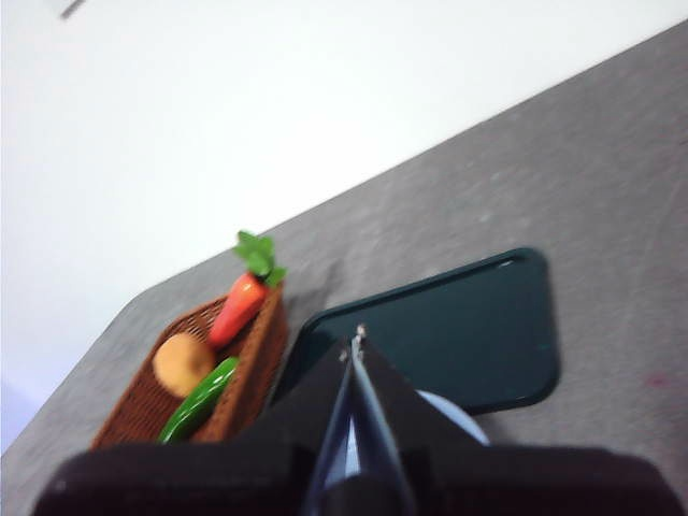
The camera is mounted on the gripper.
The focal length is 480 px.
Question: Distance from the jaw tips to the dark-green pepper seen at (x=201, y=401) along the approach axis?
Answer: That'd be 29.5 cm.

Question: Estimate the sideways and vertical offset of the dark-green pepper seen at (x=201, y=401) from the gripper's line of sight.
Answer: Adjust 15.1 cm left and 23.8 cm down.

